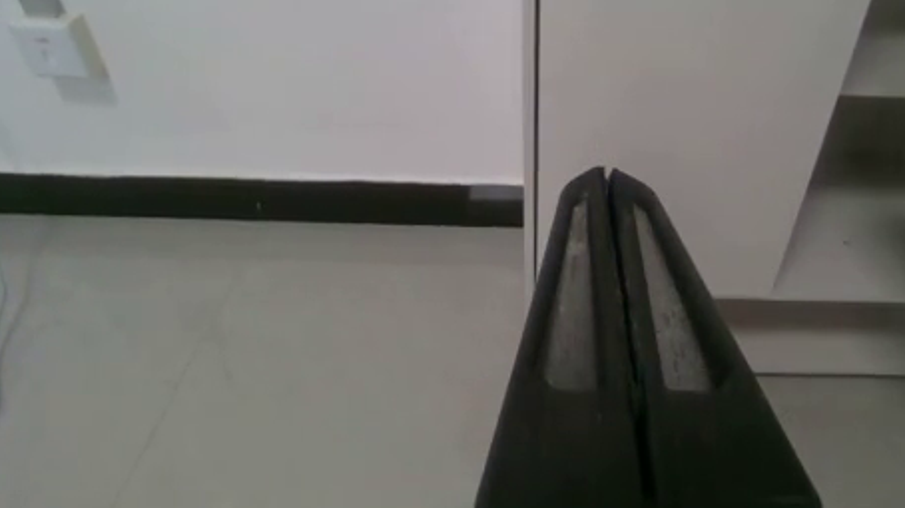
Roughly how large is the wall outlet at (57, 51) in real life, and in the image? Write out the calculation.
Real size: about 5.8 cm
Endpoints: (55, 18), (60, 75)
Size in pixels = sqrt((60 - 55)^2 + (75 - 18)^2) = 57 px
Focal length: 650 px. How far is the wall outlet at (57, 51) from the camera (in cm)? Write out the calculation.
Distance = focal length * real size / size in pixels = 650 * 5.8 / 57 = 66.1 cm
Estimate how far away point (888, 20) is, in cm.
60.0
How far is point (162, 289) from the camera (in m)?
0.698
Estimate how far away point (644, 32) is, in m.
0.413
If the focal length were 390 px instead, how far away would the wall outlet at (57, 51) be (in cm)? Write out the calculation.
Distance = focal length * real size / size in pixels = 390 * 5.8 / 57 = 39.7 cm
